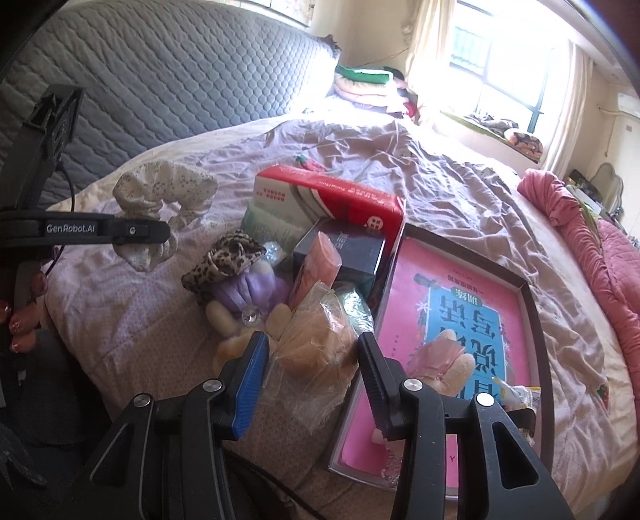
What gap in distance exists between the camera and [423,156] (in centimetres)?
69.9

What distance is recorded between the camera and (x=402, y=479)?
44 millimetres

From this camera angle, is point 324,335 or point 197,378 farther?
point 197,378

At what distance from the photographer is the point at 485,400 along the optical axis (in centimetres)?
6.2

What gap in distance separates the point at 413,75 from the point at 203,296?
2822mm

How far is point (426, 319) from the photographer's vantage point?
241 mm

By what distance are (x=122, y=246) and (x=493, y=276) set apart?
1.447 ft

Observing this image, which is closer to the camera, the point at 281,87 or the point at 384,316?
the point at 384,316

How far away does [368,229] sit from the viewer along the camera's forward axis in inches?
9.82

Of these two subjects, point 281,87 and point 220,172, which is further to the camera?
point 281,87

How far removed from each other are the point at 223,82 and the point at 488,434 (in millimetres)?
1008

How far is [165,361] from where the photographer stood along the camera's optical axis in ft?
0.59

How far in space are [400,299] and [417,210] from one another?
260 mm

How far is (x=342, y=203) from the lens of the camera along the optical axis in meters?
0.26

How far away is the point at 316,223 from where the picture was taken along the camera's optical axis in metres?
0.25

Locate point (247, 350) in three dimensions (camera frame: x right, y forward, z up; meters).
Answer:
(-0.030, 0.100, -0.033)

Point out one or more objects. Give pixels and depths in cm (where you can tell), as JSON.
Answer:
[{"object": "cream plush rabbit", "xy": [224, 352], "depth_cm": 16.2}, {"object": "red-and-white tissue box", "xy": [328, 200], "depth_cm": 25.7}, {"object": "orange roll", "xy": [316, 268], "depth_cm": 17.6}, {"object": "dark box", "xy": [344, 252]}, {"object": "pink duvet", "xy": [577, 241]}, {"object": "shallow dark-rimmed box", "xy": [536, 320]}]

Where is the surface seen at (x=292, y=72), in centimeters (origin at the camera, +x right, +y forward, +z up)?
(-12.1, 96.8, 105.0)
